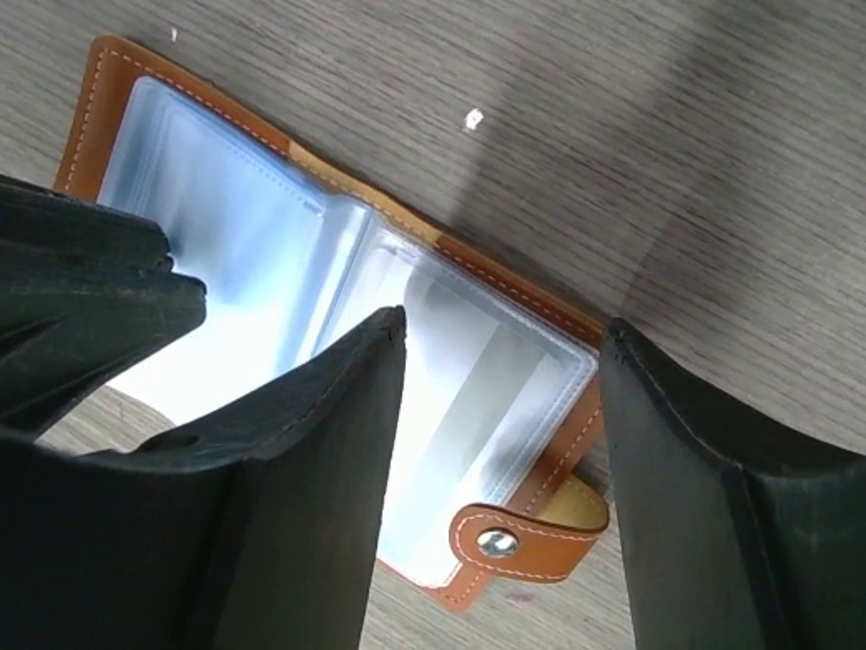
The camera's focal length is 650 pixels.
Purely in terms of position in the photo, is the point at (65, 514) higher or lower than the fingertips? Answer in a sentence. In the photo, the point at (65, 514) appears lower than the fingertips.
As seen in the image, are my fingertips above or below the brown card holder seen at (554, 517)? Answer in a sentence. The fingertips appear above the brown card holder seen at (554, 517) in the image.
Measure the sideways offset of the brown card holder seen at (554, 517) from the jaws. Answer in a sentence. That's 0.014 m right.
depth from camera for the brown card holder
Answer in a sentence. I'd estimate 0.167 m.
